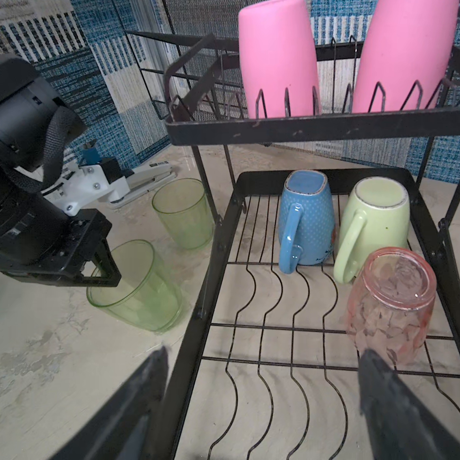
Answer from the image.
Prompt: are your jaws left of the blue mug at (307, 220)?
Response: Yes

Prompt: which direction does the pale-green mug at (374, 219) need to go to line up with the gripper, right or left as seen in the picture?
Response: left

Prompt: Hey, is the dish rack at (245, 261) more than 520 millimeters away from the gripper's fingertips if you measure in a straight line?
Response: No

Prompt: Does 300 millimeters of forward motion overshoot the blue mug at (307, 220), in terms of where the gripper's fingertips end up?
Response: Yes

